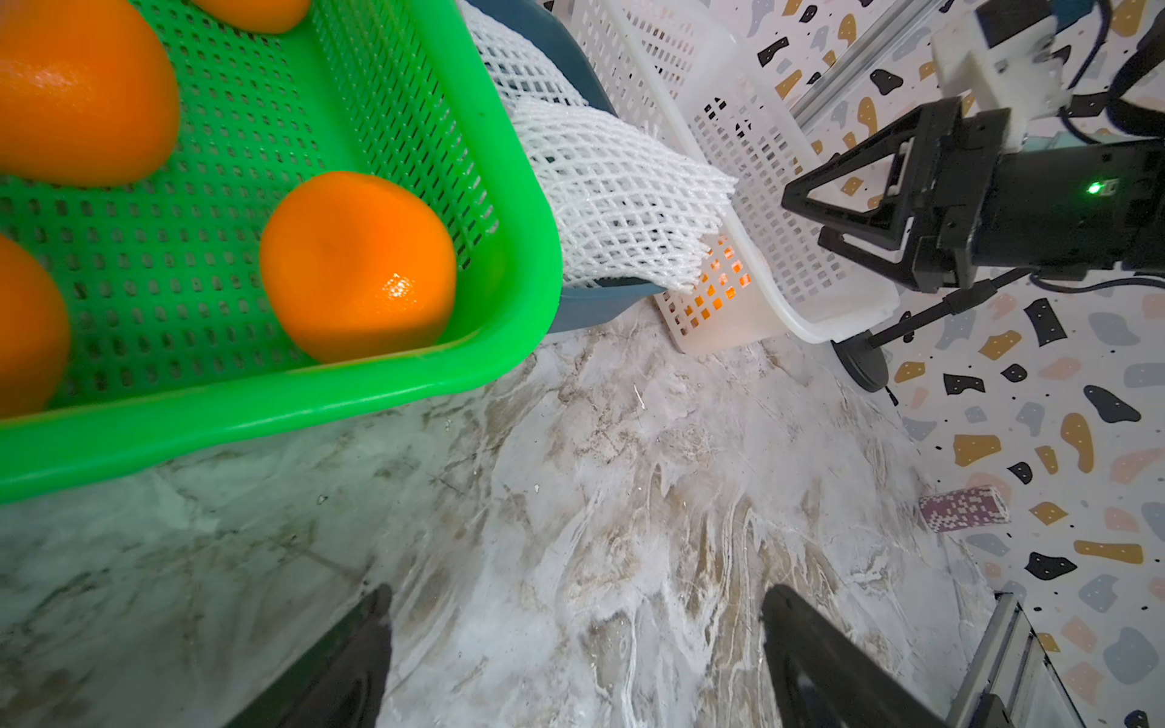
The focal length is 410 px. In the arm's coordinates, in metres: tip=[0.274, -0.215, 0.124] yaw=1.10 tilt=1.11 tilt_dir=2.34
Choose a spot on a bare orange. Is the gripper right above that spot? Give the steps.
Bare orange: pixel (358, 259)
Going straight down, the gripper lands at: (437, 624)
Offset right in the image ≈ -0.067 m
Offset up in the image ≈ 0.103 m
Image right, in the arm's axes = (cos(yaw), sin(yaw)) = (cos(1.10), sin(1.10)) = (0.454, 0.891)
Image up, in the arm's axes = (-sin(yaw), cos(yaw)) = (-0.891, 0.454)
Move = offset right × image right + offset up × image up = -0.067 × (0.454, 0.891) + 0.103 × (-0.891, 0.454) = (-0.122, -0.013) m
New position = tip + move = (0.274, -0.215) + (-0.122, -0.013) = (0.152, -0.228) m
Length of the move = √((-0.122)² + (-0.013)²) = 0.123 m
Lined up (within 0.02 m)? 0.123 ≥ 0.02, so no
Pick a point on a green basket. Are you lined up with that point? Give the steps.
Green basket: pixel (366, 92)
Going straight down, the gripper lands at: (437, 624)
Offset right in the image ≈ -0.091 m
Offset up in the image ≈ 0.227 m
Image right, in the arm's axes = (cos(yaw), sin(yaw)) = (cos(1.10), sin(1.10)) = (0.454, 0.891)
Image up, in the arm's axes = (-sin(yaw), cos(yaw)) = (-0.891, 0.454)
Move = offset right × image right + offset up × image up = -0.091 × (0.454, 0.891) + 0.227 × (-0.891, 0.454) = (-0.244, 0.022) m
New position = tip + move = (0.274, -0.215) + (-0.244, 0.022) = (0.030, -0.193) m
Length of the move = √((-0.244)² + 0.022²) = 0.245 m
Lined up (within 0.02 m)? 0.245 ≥ 0.02, so no
